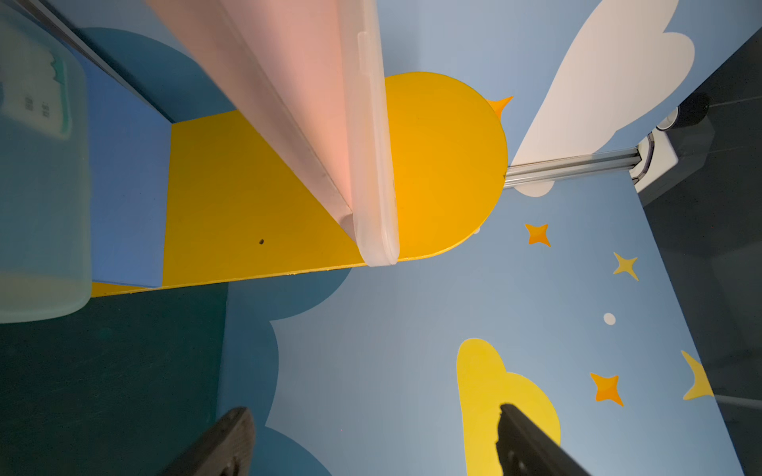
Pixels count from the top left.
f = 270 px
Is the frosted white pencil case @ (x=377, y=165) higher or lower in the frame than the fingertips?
Higher.
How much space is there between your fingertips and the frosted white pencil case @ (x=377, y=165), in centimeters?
Roughly 12 centimeters.
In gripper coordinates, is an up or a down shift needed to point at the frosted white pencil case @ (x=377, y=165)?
Up.
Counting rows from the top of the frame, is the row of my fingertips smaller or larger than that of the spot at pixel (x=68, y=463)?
Smaller.
